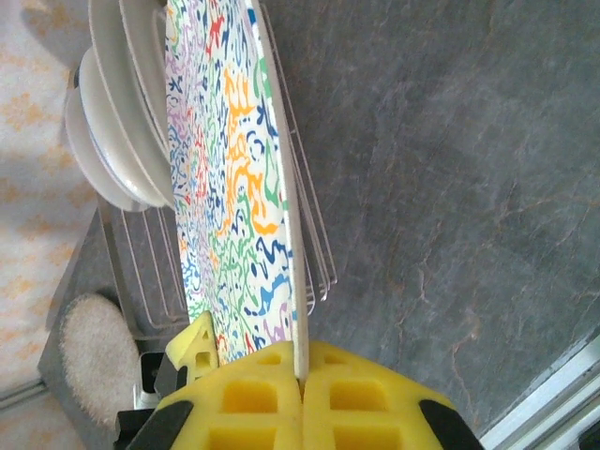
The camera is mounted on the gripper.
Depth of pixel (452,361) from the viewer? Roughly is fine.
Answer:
Around 41 centimeters.
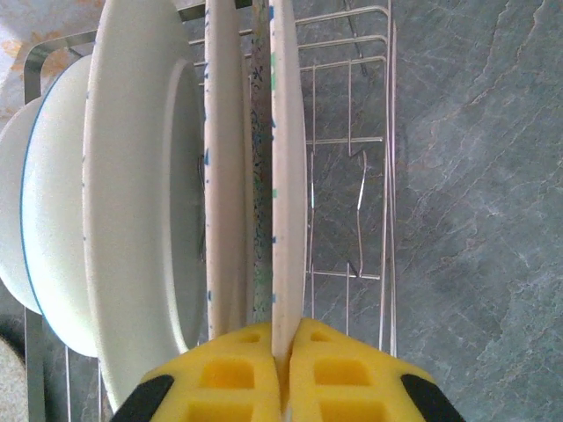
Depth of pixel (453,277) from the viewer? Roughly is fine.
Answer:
Around 27 centimeters.
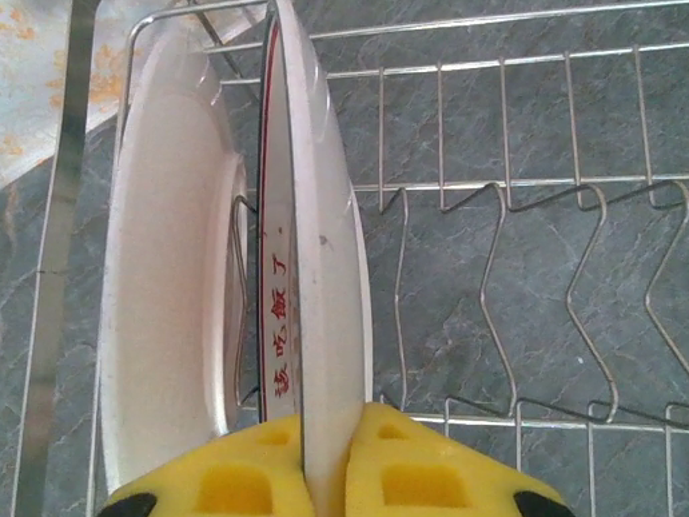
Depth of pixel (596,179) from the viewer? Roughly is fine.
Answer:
Around 26 centimeters.
